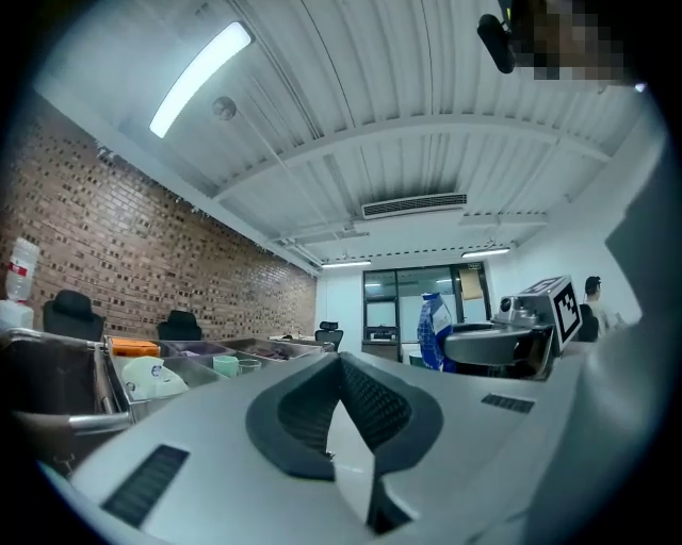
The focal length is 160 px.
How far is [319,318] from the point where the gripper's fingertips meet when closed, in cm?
783.3

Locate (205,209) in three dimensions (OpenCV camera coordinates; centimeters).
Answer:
(-321.8, -142.2, 279.7)

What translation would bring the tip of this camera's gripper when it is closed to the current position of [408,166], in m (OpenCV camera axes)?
(1.202, -2.138, 2.618)

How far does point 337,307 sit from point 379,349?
2737 millimetres

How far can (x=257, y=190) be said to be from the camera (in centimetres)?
321.0

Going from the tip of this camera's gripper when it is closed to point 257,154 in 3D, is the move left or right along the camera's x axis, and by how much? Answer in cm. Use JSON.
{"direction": "left", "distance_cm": 170.9}

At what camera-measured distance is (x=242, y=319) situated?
3.864 meters

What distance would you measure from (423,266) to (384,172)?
531.3 centimetres

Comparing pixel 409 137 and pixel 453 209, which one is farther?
pixel 453 209

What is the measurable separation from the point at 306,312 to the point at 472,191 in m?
7.518

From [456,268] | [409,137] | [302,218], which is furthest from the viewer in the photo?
[456,268]

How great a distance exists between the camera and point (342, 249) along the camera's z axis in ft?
21.275

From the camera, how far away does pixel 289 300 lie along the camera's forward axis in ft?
19.797

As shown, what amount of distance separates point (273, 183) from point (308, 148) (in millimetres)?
1319

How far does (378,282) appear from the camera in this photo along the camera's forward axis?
750.7 centimetres

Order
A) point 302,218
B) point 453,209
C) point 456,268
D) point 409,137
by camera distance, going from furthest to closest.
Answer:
point 456,268
point 302,218
point 453,209
point 409,137

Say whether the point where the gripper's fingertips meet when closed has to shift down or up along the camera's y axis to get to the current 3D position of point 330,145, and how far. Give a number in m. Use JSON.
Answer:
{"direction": "up", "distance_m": 2.020}

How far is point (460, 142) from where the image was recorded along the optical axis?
2003 mm

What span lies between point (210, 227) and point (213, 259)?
0.760m

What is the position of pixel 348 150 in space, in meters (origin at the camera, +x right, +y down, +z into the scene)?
(0.029, -2.168, 2.467)

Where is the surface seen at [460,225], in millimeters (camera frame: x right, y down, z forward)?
(3358, -1384, 4082)

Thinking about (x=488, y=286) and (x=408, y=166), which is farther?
(x=488, y=286)

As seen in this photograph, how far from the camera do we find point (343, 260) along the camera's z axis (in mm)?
7409

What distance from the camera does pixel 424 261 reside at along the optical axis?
6.944 metres

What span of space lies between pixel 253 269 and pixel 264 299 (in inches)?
41.26

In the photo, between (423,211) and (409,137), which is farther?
(423,211)

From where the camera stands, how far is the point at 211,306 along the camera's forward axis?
302.1 centimetres
